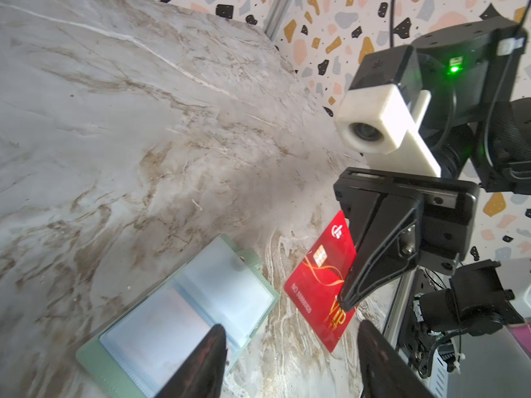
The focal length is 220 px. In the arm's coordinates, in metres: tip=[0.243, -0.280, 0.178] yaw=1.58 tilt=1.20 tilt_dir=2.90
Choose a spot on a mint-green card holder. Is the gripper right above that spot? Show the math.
Mint-green card holder: at (184, 310)
Going straight down, the gripper lands at: (192, 371)
Offset right in the image ≈ -0.023 m
Offset up in the image ≈ 0.044 m
Image right, in the arm's axes = (cos(yaw), sin(yaw)) = (cos(1.58), sin(1.58)) = (-0.009, 1.000)
Image up, in the arm's axes = (-sin(yaw), cos(yaw)) = (-1.000, -0.009)
Move = offset right × image right + offset up × image up = -0.023 × (-0.009, 1.000) + 0.044 × (-1.000, -0.009) = (-0.044, -0.023) m
New position = tip + move = (0.243, -0.280) + (-0.044, -0.023) = (0.199, -0.303) m
Distance to move = √((-0.044)² + (-0.023)²) = 0.050 m
Lined up (within 0.02 m)? 0.050 ≥ 0.02, so no
